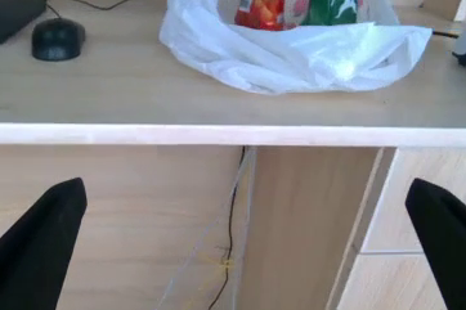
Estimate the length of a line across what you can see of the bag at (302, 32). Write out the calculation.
Actual size ≈ 25.8 cm
Edges: (161, 29), (430, 35)
Size in pixels = sqrt((430 - 161)^2 + (35 - 29)^2) = 269 px
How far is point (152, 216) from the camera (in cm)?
96.9
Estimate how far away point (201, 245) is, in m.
1.035
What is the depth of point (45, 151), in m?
0.844
